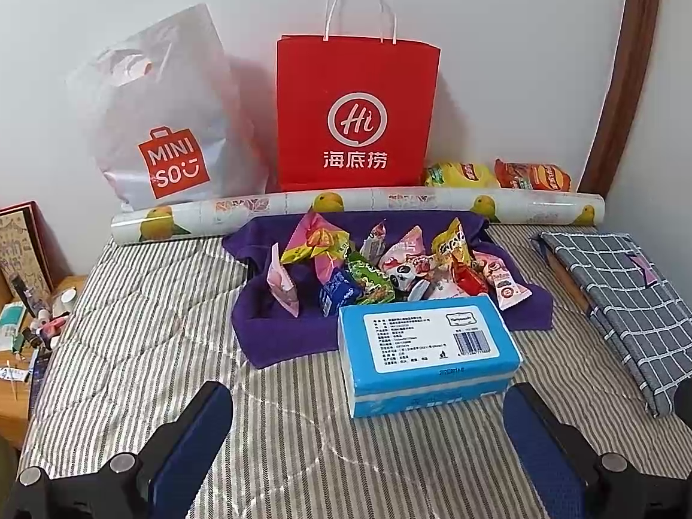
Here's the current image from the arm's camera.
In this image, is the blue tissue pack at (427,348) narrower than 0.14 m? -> yes
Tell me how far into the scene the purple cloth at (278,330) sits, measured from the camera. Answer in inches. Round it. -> 14 in
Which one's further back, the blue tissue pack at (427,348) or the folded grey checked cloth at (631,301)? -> the folded grey checked cloth
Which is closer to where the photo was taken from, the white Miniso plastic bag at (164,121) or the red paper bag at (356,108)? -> the white Miniso plastic bag
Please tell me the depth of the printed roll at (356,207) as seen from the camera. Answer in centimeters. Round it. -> 52 cm
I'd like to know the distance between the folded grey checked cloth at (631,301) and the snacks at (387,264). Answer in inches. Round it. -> 15 in
